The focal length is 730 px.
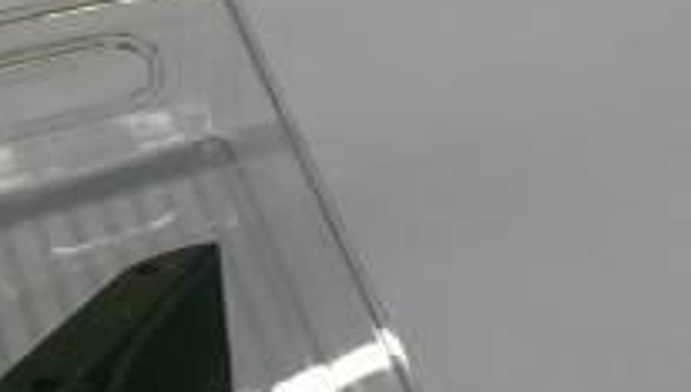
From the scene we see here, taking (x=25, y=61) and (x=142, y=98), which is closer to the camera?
(x=25, y=61)

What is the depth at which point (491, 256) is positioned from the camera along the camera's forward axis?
0.847 ft

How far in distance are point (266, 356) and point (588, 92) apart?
169mm

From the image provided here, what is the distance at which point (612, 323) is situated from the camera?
0.815ft

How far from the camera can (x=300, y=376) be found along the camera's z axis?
23.4cm

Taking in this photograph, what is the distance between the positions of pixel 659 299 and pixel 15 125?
22.9cm

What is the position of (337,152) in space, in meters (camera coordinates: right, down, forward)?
(-0.002, -0.016, 0.275)

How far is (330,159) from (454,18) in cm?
8.7

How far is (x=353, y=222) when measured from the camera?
0.857 ft

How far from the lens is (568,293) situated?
0.253 meters

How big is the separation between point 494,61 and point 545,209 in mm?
69

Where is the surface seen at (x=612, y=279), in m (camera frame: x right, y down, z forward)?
(0.098, 0.031, 0.257)

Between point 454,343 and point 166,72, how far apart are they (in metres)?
0.143

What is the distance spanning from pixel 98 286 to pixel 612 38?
0.228 m

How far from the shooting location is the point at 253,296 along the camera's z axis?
0.245 m

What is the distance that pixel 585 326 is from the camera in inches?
9.72

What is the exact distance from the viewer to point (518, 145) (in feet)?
0.923

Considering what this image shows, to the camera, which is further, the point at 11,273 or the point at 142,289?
the point at 11,273

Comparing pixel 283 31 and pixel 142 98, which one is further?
pixel 283 31

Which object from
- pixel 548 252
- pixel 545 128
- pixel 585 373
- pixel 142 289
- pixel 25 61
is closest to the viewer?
pixel 142 289

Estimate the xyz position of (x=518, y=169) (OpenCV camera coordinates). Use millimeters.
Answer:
(67, -10, 276)

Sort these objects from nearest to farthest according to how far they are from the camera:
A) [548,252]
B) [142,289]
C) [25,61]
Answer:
[142,289] < [25,61] < [548,252]

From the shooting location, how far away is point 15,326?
23.1 cm
